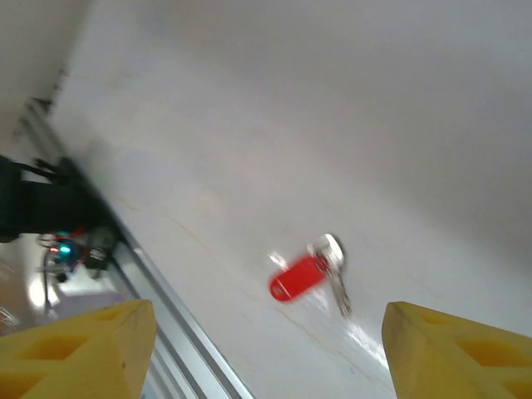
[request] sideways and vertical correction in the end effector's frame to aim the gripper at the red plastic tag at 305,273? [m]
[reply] It's 0.026 m to the right and 0.077 m down in the gripper's frame.
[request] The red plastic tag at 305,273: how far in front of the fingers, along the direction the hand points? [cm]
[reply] Approx. 11.3 cm.
